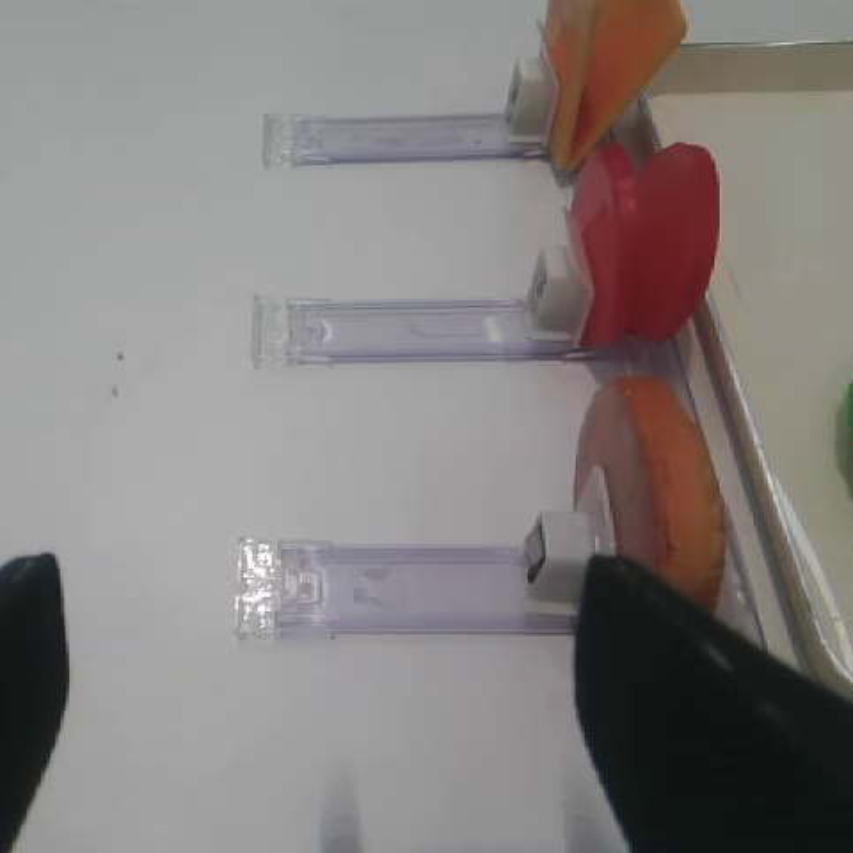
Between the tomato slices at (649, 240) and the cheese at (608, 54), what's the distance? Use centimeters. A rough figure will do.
approximately 13 centimeters
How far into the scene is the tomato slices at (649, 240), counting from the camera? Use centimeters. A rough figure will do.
approximately 34 centimeters
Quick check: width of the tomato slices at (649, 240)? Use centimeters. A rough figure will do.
approximately 6 centimeters
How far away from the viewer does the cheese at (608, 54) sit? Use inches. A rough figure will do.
approximately 16 inches
